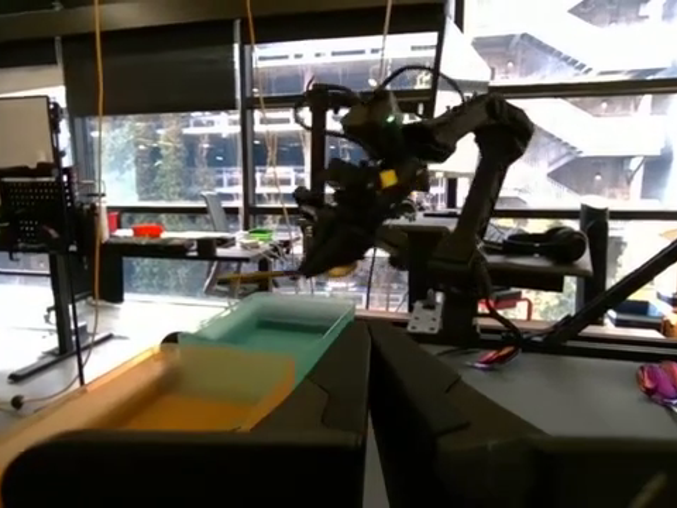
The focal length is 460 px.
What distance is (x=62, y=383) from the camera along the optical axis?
7.952ft

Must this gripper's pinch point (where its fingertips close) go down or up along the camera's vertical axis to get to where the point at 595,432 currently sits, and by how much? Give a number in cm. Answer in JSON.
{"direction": "down", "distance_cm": 16.7}

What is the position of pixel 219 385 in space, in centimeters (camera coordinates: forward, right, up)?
(53.1, -14.1, -15.5)

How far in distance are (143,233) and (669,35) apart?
3295 millimetres

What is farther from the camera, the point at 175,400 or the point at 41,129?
the point at 41,129

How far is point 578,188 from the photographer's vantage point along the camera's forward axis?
3.064m

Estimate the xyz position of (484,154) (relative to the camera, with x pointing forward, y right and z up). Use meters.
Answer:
(0.776, 0.244, 0.167)

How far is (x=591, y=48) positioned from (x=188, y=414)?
10.766ft

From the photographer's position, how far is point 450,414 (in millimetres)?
63

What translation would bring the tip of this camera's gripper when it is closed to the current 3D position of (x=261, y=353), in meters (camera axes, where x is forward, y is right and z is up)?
(0.404, -0.094, -0.093)

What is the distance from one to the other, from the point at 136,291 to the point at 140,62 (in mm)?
1784

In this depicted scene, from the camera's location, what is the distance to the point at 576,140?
9.891 feet

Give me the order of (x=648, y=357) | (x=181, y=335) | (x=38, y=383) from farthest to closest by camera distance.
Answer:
1. (x=38, y=383)
2. (x=648, y=357)
3. (x=181, y=335)

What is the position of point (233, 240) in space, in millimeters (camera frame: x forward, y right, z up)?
(2414, -562, 71)

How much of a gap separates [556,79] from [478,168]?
2.647 meters

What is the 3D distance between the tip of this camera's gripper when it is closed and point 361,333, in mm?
14

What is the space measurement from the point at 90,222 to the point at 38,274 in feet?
6.241

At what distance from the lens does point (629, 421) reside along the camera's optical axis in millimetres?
508

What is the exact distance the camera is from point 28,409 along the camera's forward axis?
7.006 ft

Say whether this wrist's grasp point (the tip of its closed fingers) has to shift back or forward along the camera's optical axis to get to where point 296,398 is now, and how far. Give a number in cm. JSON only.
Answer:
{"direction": "back", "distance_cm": 4.3}

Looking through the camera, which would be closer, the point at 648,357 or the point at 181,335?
the point at 181,335

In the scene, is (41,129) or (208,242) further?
(41,129)

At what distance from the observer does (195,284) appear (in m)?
3.478

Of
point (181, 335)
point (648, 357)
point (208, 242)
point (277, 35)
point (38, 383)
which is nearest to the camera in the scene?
point (181, 335)

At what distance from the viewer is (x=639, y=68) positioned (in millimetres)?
2848

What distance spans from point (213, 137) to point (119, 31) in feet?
3.616

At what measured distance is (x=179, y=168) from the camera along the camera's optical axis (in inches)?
139.93
